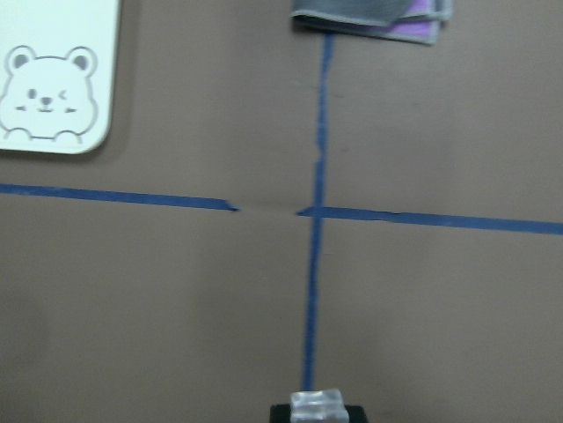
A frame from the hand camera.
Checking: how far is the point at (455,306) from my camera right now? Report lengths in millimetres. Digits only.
351

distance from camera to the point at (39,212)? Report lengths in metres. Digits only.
0.409

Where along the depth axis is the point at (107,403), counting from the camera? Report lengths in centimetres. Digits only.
38.9

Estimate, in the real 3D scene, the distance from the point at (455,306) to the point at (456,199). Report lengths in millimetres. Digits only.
92

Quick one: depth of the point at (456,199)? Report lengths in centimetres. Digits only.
35.5

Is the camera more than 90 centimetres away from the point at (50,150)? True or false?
false

